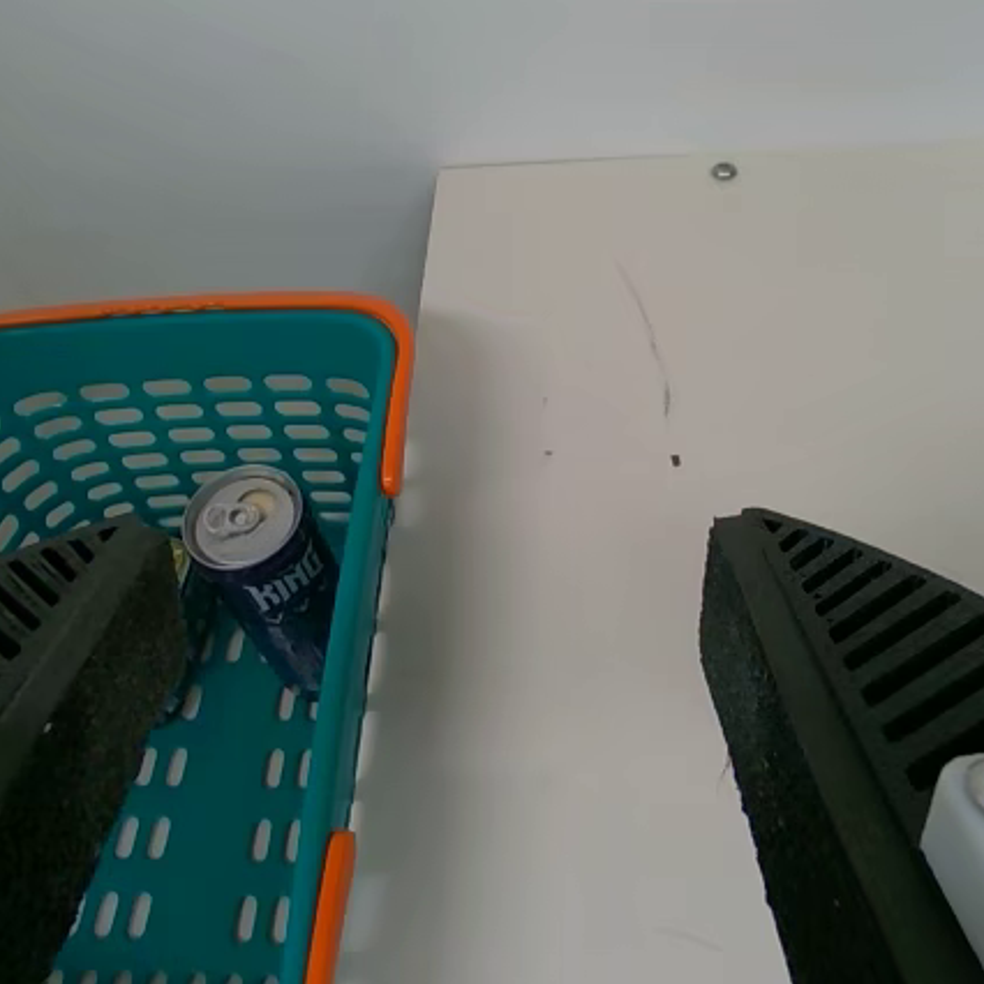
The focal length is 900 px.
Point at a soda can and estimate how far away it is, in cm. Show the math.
Position in the image: (282, 592)
Endpoints: (232, 611), (322, 539)
Size in pixels = sqrt((322 - 232)^2 + (611 - 539)^2) = 115 px
True size ≈ 5.3 cm
Depth = focal length * true size / size in pixels = 900 * 5.3 / 115 = 41.5 cm
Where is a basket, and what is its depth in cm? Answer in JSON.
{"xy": [112, 317], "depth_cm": 45.4}
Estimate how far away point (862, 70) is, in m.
0.49
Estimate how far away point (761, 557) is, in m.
0.11
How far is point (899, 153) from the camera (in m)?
0.52
